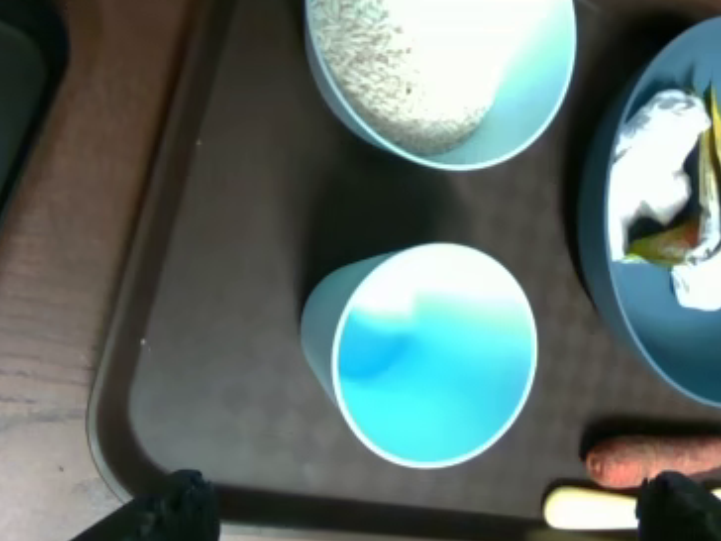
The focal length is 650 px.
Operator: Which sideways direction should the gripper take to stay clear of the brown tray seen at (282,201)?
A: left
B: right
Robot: B
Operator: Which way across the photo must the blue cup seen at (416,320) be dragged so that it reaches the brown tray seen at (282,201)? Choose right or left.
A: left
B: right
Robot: A
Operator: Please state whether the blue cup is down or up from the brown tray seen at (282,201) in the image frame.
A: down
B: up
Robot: A
